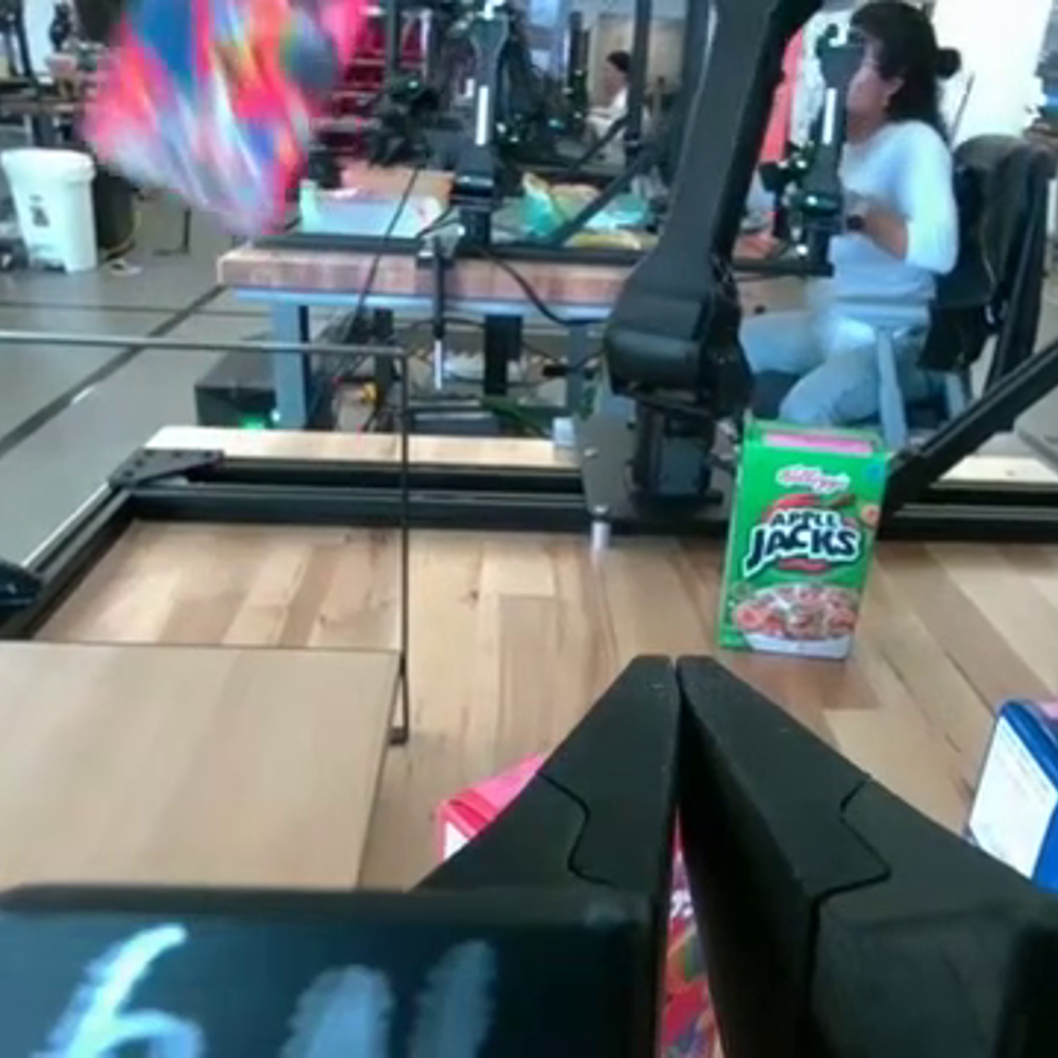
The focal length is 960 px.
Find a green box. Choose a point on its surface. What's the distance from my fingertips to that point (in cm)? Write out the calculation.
Where the fingertips would meet: pixel (685, 703), depth ≈ 11.0 cm
Green box: pixel (809, 483), depth ≈ 48.9 cm
Forward = object depth - fingertip depth = 48.9 - 11.0 = 37.9 cm
Right of the fingertips ≈ 9.9 cm
Down from the fingertips ≈ -4.7 cm
Total distance = √(forward² + right² + down²) = √(37.9² + 9.9² + (-4.7)²) = 39.5 cm
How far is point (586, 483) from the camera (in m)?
0.674
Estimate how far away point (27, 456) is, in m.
2.935
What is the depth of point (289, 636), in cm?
51.4
